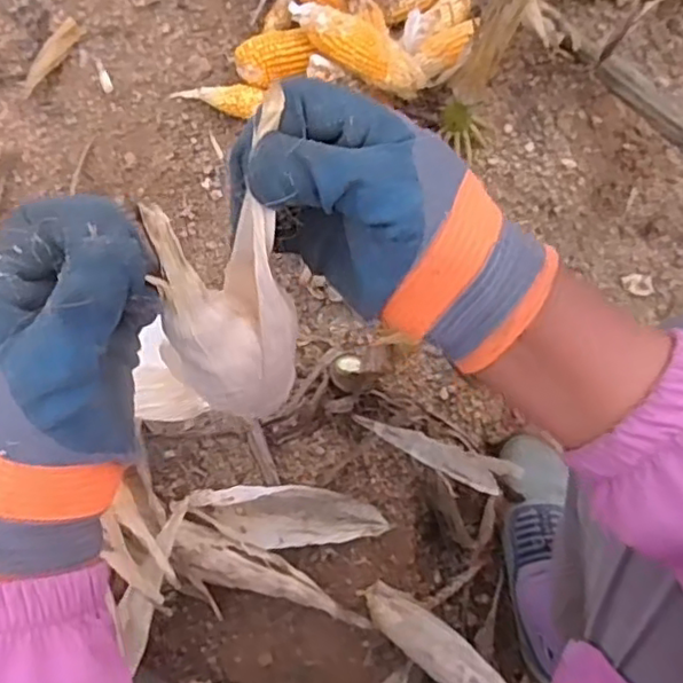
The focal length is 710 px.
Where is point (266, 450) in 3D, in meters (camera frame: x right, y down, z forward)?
(-0.078, 0.109, 0.723)

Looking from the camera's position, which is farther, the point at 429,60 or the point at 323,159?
the point at 429,60

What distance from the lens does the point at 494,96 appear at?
794 millimetres

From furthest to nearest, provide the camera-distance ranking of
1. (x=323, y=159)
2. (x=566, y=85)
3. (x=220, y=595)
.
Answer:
(x=566, y=85)
(x=220, y=595)
(x=323, y=159)

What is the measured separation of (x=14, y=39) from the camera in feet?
2.493

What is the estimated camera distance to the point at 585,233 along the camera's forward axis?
823 mm

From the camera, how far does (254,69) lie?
0.773 m

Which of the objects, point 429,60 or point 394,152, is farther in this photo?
point 429,60

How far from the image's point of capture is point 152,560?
623 mm

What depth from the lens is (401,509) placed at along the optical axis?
2.352 ft

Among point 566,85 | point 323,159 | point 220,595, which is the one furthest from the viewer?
point 566,85

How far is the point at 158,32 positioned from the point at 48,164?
7.69 inches

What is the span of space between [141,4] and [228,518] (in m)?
0.569

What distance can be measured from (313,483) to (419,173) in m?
0.493

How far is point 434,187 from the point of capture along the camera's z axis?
0.279 meters

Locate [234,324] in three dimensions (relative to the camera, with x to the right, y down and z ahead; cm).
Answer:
(-5.0, -0.9, 32.4)

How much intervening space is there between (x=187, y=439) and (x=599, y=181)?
54.2 cm

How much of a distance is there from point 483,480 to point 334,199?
0.428m

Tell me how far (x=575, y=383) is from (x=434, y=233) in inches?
3.41

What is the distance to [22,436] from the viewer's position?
0.233 metres

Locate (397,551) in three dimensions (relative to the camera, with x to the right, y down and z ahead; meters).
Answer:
(0.052, 0.203, 0.710)

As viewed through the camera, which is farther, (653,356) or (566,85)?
(566,85)

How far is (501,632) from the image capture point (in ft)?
2.392
